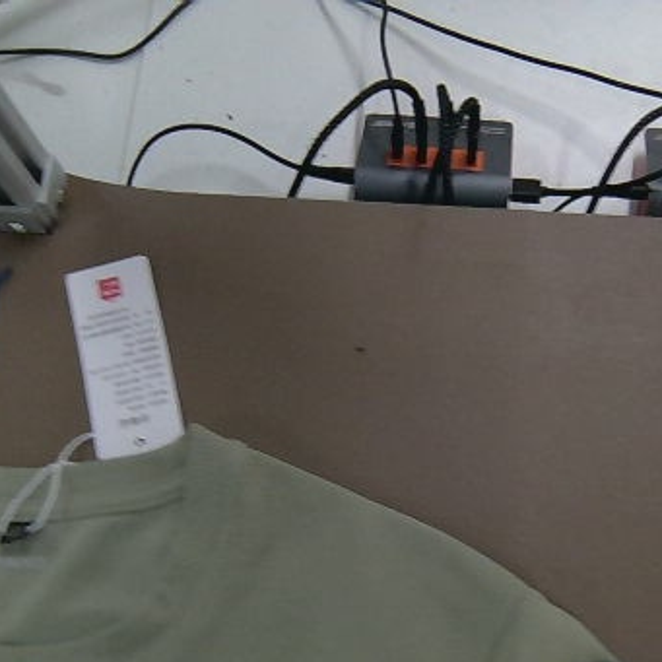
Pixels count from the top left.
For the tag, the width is 41 millimetres.
